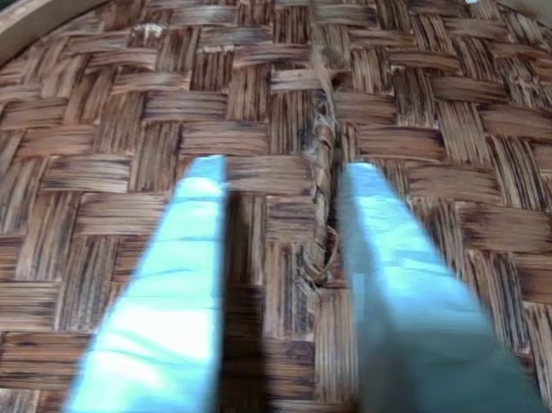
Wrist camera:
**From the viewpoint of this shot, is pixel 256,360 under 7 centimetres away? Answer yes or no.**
no

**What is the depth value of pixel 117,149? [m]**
approximately 0.146 metres

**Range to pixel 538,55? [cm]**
approximately 17.4 centimetres

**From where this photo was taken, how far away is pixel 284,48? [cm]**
approximately 16.8 centimetres

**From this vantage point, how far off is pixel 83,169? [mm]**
approximately 143 millimetres

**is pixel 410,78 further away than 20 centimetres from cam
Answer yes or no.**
no

